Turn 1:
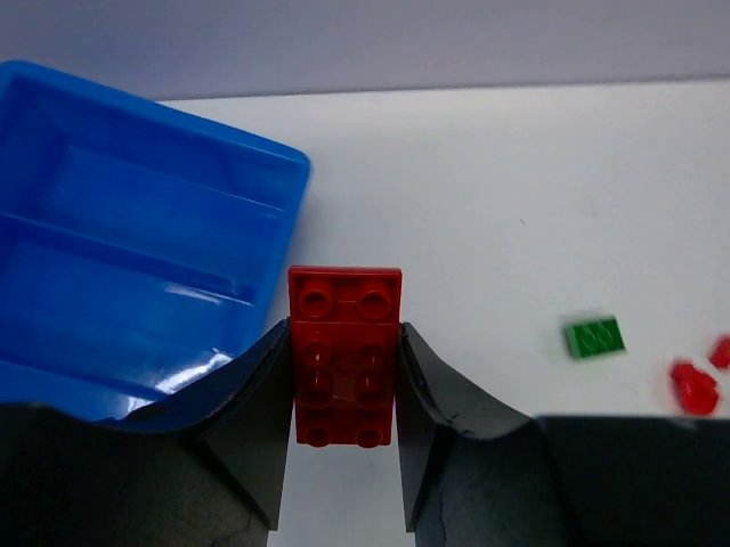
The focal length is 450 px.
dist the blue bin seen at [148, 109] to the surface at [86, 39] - 7.9 centimeters
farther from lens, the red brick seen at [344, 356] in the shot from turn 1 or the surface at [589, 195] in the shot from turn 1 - the surface at [589, 195] in the shot from turn 1
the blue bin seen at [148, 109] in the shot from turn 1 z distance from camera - 28.0 centimeters
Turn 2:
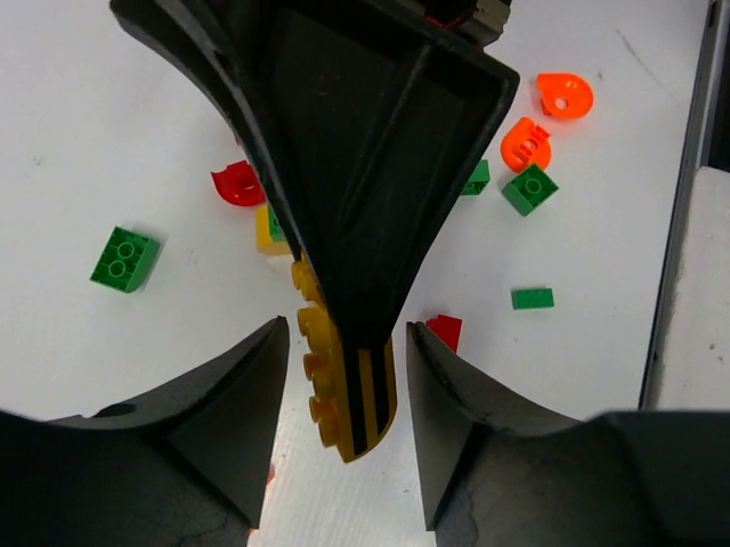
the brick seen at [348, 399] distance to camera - 13.2 centimeters
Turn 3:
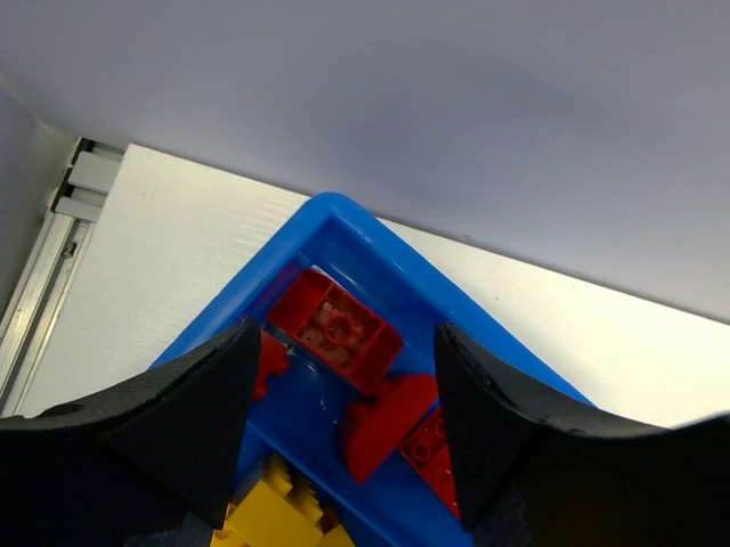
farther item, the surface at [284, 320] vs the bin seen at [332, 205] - the surface at [284, 320]
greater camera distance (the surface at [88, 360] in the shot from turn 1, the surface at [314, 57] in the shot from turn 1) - the surface at [314, 57] in the shot from turn 1
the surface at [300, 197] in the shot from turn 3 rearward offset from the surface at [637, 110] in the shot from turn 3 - 11.5 centimeters
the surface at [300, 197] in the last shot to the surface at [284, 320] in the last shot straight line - 8.5 centimeters
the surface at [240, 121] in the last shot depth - 20.8 centimeters
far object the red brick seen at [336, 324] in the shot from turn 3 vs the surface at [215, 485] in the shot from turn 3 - the red brick seen at [336, 324] in the shot from turn 3
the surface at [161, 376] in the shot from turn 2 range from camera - 35.4 centimeters
